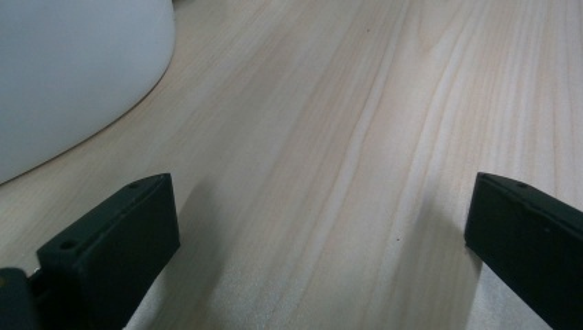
3D distance between the white bin wall at 68,76 and point 257,168	0.066 metres
3D distance between point 43,72 and point 513,151	0.161 metres
3D distance between point 24,146 and point 366,83	0.127 metres
